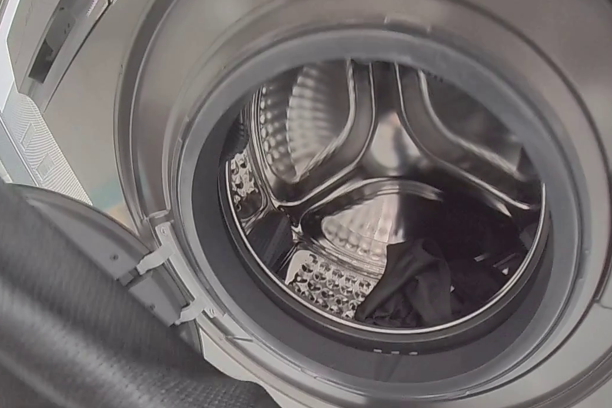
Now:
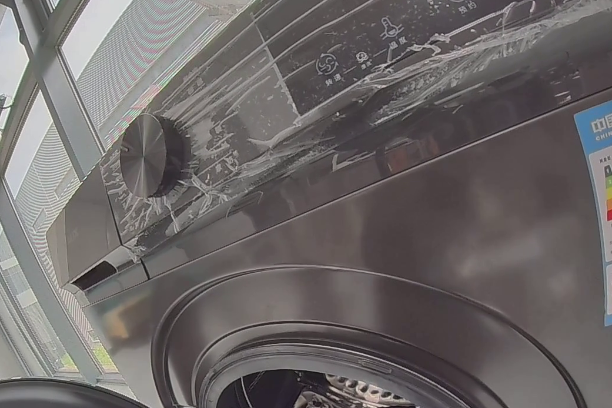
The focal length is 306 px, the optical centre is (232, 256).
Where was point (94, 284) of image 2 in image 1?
[53, 64]
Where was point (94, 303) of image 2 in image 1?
[52, 92]
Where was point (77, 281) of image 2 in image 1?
[34, 68]
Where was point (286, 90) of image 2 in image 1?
out of view
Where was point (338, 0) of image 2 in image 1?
out of view
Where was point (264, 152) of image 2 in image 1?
out of view
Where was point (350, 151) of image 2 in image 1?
out of view
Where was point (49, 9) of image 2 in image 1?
out of view
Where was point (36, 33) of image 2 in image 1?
out of view
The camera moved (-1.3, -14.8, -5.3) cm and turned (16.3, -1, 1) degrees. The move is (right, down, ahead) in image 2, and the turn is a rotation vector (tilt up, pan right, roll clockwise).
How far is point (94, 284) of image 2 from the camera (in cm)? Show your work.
Same point in image 1: (53, 64)
Lens distortion: too large to triangulate
Estimated depth ≈ 34.9 cm
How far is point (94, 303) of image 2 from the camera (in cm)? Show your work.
Same point in image 1: (52, 92)
Lens distortion: too large to triangulate
Estimated depth ≈ 37.3 cm
